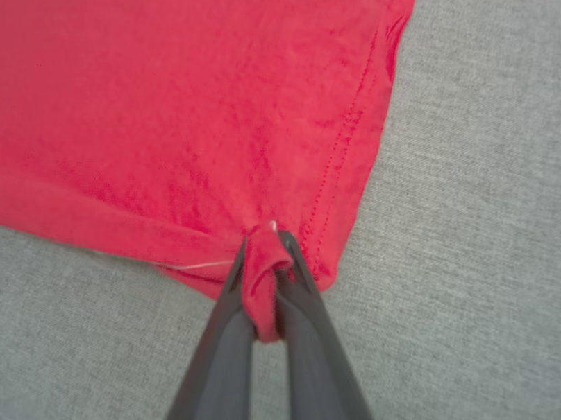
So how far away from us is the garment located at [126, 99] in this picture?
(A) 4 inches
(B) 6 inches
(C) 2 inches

B

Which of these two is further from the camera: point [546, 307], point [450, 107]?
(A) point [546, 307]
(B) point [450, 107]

B

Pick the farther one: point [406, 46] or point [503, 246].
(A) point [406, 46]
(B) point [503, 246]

A

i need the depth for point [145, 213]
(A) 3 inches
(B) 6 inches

B

